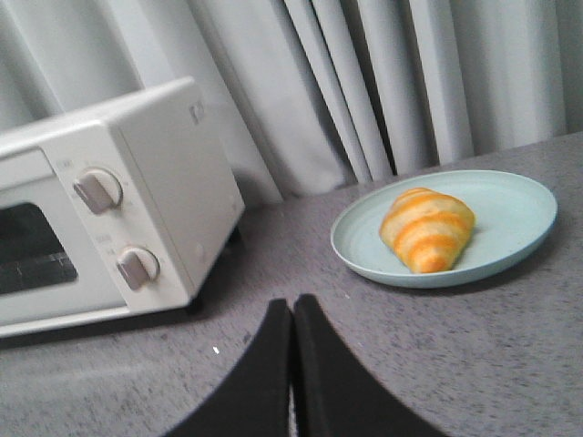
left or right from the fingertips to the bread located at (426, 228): right
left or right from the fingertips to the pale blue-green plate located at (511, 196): right
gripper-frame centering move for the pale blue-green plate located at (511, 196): 216 mm to the right and 72 mm down
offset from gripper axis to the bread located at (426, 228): 114 mm to the right and 78 mm down
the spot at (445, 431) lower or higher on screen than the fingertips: lower
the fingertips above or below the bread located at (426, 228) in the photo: below
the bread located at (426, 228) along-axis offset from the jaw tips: 248 mm
